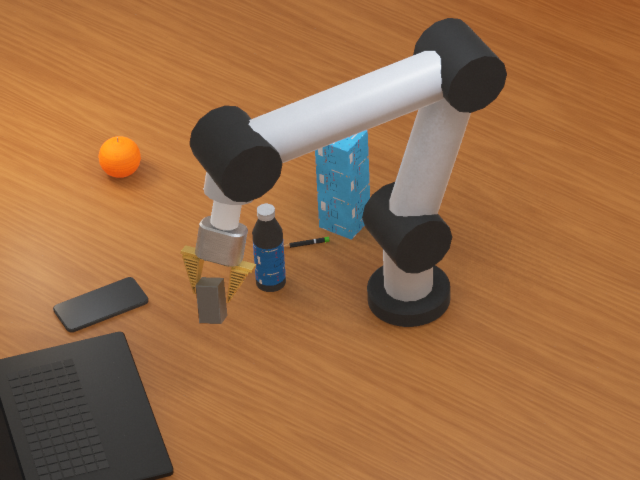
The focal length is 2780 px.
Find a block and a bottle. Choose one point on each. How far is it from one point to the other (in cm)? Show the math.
Block: at (211, 300), depth ≈ 445.1 cm
Bottle: at (268, 250), depth ≈ 466.3 cm
Difference across the image ≈ 11.8 cm
Depth difference = 466.3 - 445.1 = 21.2 cm
Total distance = sqrt(difference across the image^2 + depth difference^2) = sqrt(11.8^2 + 21.2^2) = 24.3 cm
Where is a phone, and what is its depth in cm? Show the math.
Location: (100, 304)
Opposite edges: (60, 320), (141, 288)
Size in pixels = sqrt((141 - 60)^2 + (320 - 288)^2) = 87 px
Actual size ≈ 15.1 cm
Depth = focal length * actual size / size in pixels = 2780 * 15.1 / 87 = 482.5 cm
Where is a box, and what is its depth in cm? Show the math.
Location: (343, 184)
Opposite edges: (317, 186), (369, 184)
Size in pixels = sqrt((369 - 317)^2 + (186 - 184)^2) = 52 px
Actual size ≈ 9.1 cm
Depth = focal length * actual size / size in pixels = 2780 * 9.1 / 52 = 486.5 cm
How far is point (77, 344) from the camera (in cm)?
463.1
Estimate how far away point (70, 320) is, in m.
4.68
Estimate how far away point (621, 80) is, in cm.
512.0
